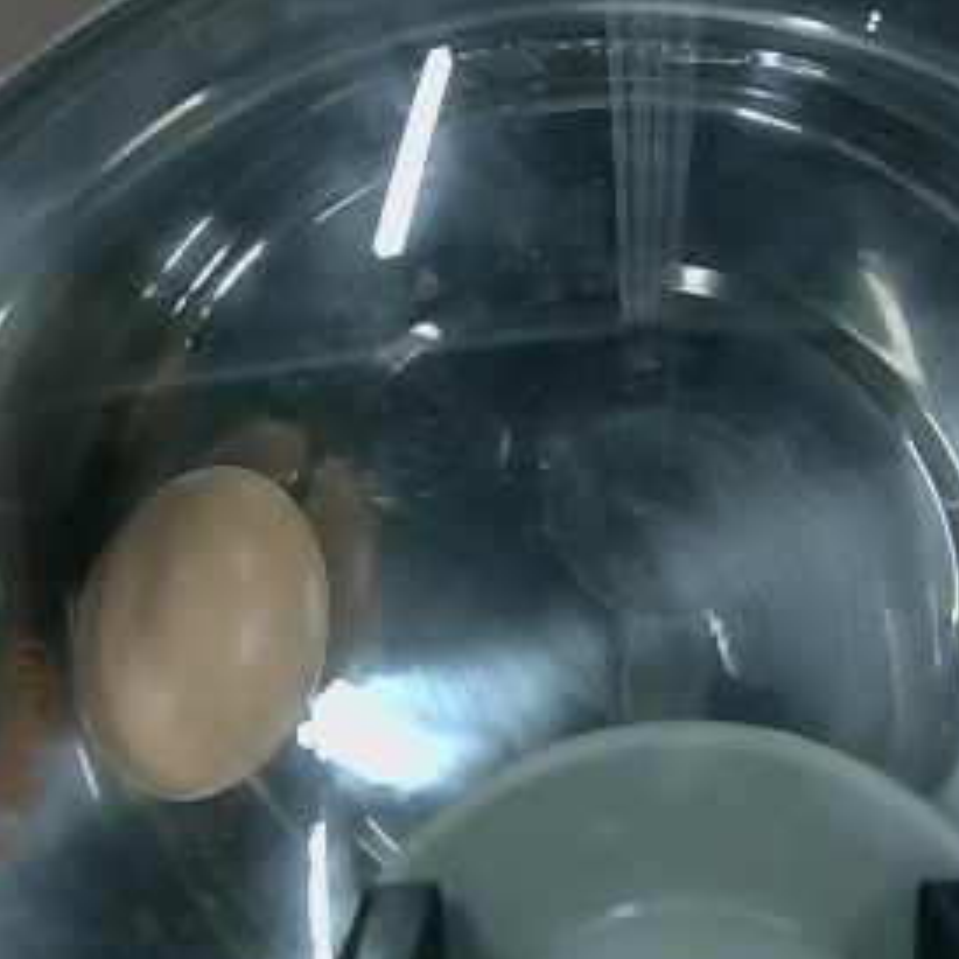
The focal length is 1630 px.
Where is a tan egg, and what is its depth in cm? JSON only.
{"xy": [204, 621], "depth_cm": 27.4}
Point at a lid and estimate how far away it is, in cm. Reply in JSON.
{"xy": [841, 299], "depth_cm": 27.5}
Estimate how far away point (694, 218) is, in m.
0.268
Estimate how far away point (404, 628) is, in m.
0.295
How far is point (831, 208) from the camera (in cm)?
26.1
